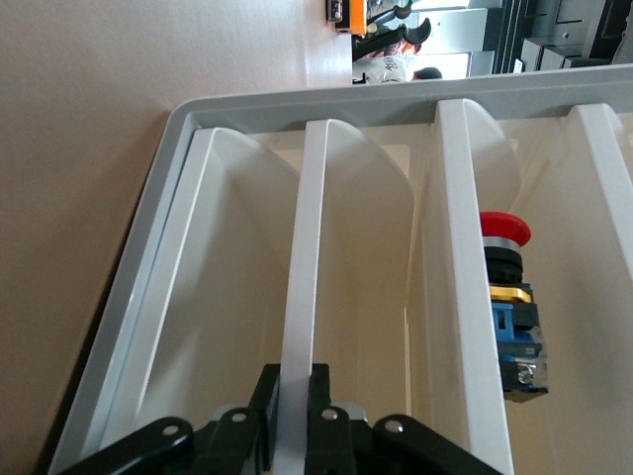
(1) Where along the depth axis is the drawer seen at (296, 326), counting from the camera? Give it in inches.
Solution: 6.1
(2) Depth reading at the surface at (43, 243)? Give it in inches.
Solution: 5.4
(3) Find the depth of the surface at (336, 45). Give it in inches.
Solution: 35.3
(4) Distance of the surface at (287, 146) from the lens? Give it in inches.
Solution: 8.9
